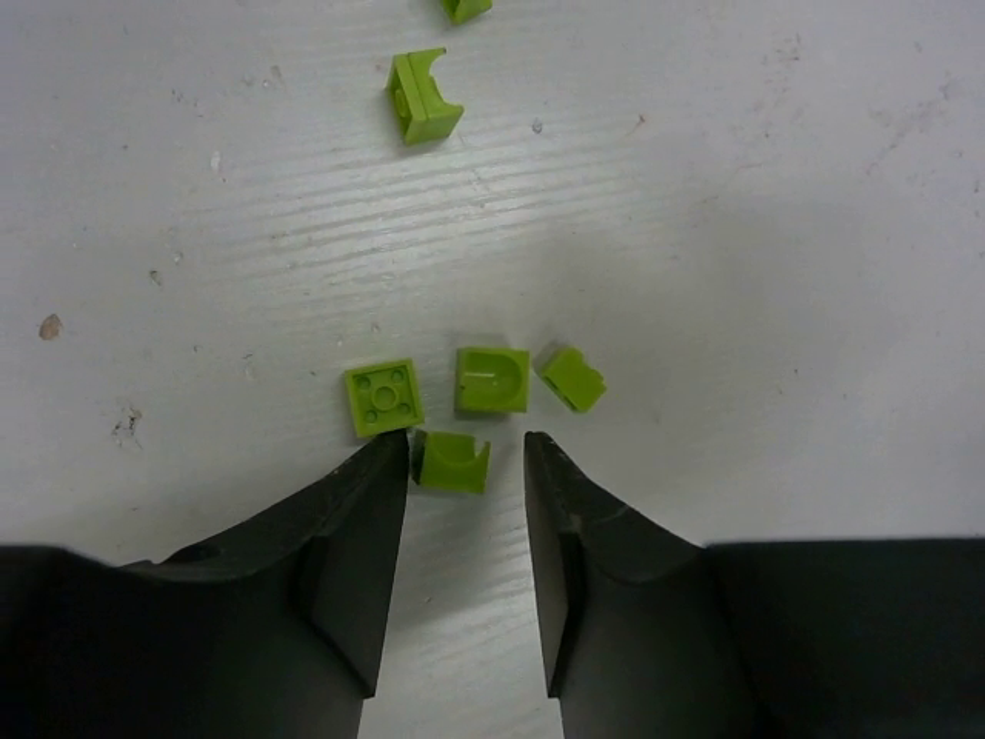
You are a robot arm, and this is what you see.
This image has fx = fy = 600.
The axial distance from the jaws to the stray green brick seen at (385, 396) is 0.007 meters.
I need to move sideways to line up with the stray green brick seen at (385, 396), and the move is 0.021 meters to the left.
